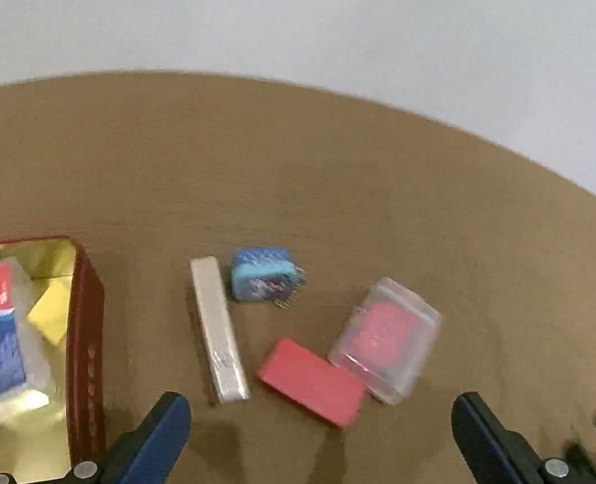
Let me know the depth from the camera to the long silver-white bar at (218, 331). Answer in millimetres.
About 178 mm.
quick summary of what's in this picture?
A brown tabletop with a curved edge holds a silver-white bar, a small blue item with a chain, a red block, a clear case with something red inside and an open box with a gold-coloured interior, with two dark gripper fingers at the bottom.
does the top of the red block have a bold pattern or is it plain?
The top of the red block looks plain, with no bold pattern.
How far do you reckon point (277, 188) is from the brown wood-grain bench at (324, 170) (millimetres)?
About 48 mm.
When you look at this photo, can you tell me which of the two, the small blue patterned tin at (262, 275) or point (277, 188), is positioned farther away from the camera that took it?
Point (277, 188).
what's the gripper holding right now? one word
Nothing
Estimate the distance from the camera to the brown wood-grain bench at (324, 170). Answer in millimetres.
About 292 mm.
